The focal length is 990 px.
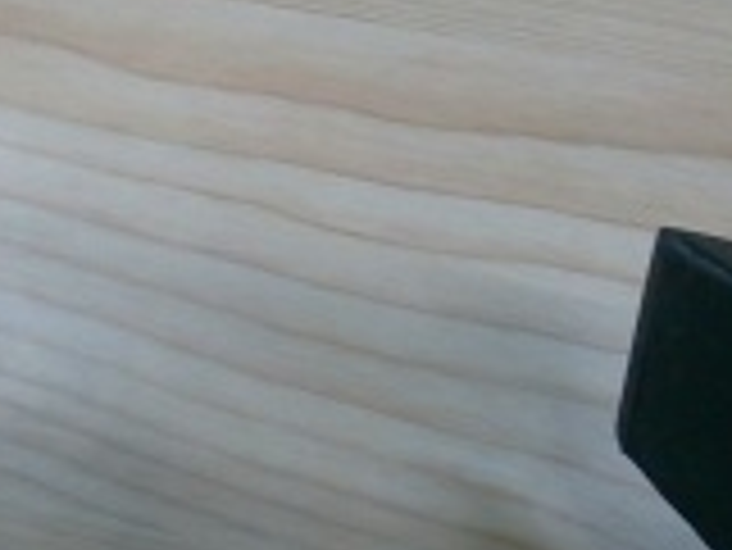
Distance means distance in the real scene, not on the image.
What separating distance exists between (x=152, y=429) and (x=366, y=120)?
5.8 centimetres

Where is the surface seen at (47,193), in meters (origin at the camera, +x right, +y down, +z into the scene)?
(-0.046, -0.012, 0.138)

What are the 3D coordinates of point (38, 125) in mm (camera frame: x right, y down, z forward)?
(-49, -23, 144)

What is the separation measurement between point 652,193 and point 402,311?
41mm

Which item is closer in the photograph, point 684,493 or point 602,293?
point 684,493

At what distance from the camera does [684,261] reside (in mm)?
95

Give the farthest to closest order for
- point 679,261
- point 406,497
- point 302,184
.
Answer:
point 302,184
point 406,497
point 679,261

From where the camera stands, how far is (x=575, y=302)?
0.140m

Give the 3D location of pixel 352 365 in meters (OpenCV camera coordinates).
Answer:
(-0.002, 0.012, 0.131)

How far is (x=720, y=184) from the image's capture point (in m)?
0.152

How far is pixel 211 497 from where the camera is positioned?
0.120 m

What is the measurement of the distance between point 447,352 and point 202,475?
0.117 ft

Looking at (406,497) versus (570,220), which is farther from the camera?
(570,220)

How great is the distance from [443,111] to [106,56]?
0.173 ft

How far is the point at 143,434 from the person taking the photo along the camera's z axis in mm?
122

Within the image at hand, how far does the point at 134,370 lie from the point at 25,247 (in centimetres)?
2.5

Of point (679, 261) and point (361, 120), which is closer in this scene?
point (679, 261)

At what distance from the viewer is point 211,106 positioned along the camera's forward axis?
14.9 cm

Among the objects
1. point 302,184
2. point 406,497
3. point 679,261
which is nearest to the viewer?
point 679,261

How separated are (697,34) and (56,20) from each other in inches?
3.97

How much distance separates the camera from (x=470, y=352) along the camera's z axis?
13.4 centimetres

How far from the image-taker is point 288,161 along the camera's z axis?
14.6cm

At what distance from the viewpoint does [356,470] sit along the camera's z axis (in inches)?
4.88
